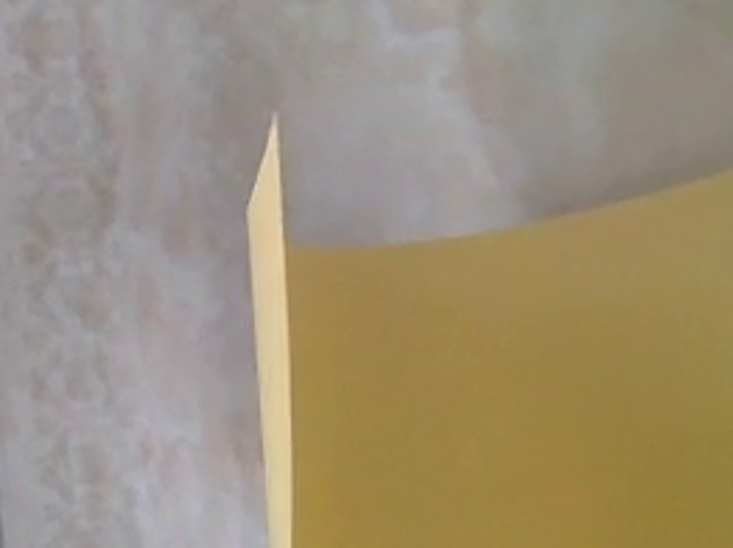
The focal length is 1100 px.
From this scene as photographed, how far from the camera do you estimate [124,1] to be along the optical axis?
14.25 inches

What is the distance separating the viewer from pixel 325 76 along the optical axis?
233 mm

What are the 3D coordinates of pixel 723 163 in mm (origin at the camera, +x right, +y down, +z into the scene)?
(43, -14, 138)

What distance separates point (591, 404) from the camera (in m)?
0.15

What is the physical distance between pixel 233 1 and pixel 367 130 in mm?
80

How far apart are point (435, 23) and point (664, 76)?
5.8 centimetres

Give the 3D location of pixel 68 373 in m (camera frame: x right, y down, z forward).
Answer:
(-0.132, 0.044, 0.481)

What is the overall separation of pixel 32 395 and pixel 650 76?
18.58 inches

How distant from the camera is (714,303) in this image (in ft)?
0.44

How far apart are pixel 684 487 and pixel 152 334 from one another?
0.809 ft

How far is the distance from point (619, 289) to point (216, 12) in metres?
0.17

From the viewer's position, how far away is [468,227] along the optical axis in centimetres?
18.8

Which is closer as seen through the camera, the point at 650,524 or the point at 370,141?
the point at 650,524

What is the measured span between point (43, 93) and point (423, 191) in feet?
1.08

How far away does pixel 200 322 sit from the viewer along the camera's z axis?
0.32m

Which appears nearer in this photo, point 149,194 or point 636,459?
point 636,459

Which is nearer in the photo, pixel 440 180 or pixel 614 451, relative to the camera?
pixel 614 451

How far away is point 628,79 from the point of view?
15.1 centimetres

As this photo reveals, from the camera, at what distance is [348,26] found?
0.22 m

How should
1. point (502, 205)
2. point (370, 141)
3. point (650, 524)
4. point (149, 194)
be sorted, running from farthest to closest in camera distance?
1. point (149, 194)
2. point (370, 141)
3. point (502, 205)
4. point (650, 524)

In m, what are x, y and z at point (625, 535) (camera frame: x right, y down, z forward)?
(0.034, 0.035, 0.150)

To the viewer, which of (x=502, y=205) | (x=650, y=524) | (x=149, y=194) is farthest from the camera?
(x=149, y=194)

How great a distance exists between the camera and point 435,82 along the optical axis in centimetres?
19.4
